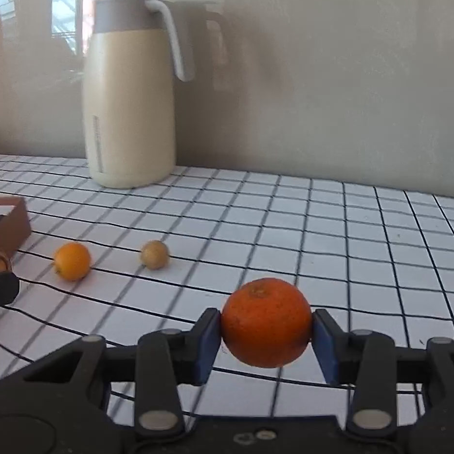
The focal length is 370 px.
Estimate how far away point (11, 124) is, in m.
0.63
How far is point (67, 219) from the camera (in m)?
0.40
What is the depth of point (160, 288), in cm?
30.6
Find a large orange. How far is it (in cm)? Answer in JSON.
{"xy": [265, 318], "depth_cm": 13.4}
